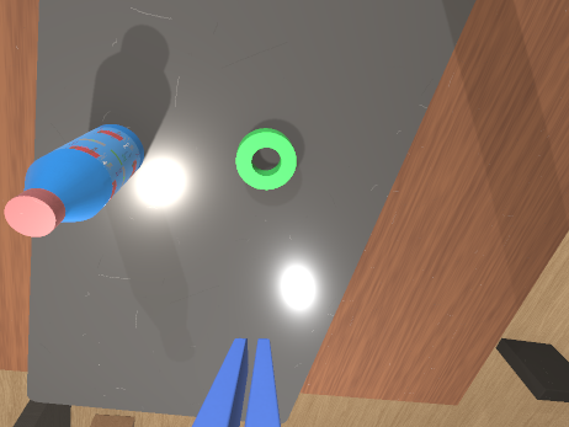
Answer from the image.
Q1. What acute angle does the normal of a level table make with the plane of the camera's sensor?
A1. 63°

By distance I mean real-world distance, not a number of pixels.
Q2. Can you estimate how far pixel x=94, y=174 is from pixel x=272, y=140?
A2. 166 mm

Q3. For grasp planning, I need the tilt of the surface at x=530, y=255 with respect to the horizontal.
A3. 0°

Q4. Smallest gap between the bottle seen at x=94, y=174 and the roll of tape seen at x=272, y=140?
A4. 97 mm

